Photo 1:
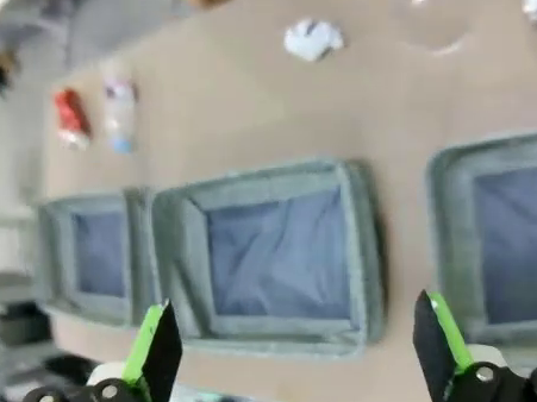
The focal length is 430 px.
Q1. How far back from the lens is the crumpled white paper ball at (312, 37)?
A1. 20.2 inches

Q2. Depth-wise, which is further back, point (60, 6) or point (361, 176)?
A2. point (60, 6)

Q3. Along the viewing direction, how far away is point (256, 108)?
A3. 23.4 inches

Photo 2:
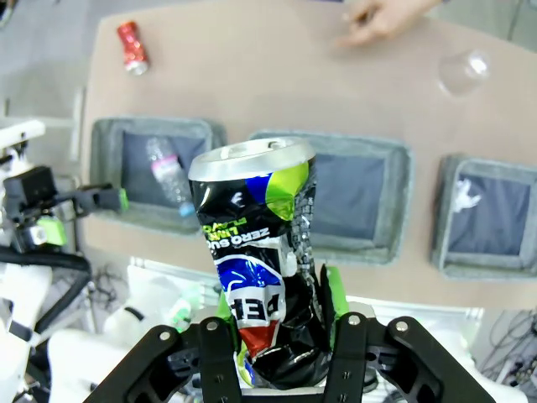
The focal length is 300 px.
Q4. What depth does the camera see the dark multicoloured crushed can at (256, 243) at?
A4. 4.1 inches

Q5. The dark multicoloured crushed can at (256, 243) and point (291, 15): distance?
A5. 23.1 inches

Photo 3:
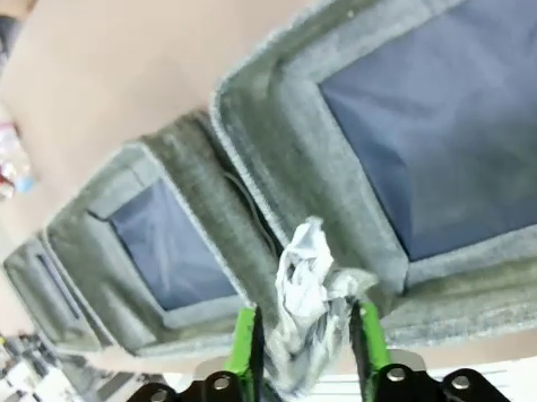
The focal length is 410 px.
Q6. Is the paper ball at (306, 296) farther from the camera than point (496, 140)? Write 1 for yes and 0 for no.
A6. 0

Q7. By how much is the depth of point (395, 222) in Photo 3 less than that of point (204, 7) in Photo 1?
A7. 17.6 inches

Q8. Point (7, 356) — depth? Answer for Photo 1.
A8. 57.0 inches

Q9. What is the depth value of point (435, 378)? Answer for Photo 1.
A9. 4.4 inches

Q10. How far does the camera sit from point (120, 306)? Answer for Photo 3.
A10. 21.2 inches

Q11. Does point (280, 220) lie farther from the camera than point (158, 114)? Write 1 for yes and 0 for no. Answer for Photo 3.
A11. 0

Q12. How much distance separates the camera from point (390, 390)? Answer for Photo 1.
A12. 19.2 inches

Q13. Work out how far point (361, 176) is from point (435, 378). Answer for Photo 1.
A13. 14.3 inches

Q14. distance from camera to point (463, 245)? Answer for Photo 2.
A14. 21.2 inches

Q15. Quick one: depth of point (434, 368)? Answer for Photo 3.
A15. 14.1 inches

